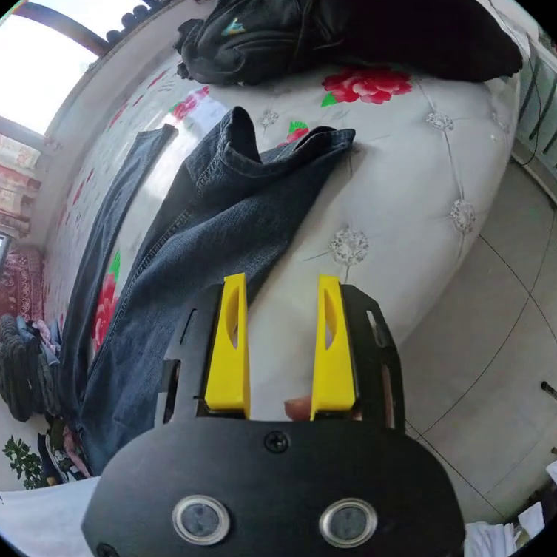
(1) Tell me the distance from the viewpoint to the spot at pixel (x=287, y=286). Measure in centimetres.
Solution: It's roughly 19.4 centimetres from the lens.
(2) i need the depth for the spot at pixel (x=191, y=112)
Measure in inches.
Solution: Close to 13.8 inches.
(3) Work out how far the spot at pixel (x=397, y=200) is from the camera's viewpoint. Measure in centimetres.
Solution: Depth: 16.7 centimetres.
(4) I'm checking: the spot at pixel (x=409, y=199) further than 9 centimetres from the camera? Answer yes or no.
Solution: yes
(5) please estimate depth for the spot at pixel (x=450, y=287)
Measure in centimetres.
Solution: It's 13.8 centimetres away.
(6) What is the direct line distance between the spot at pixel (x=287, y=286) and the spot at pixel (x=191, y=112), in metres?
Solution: Estimated: 0.456 metres.
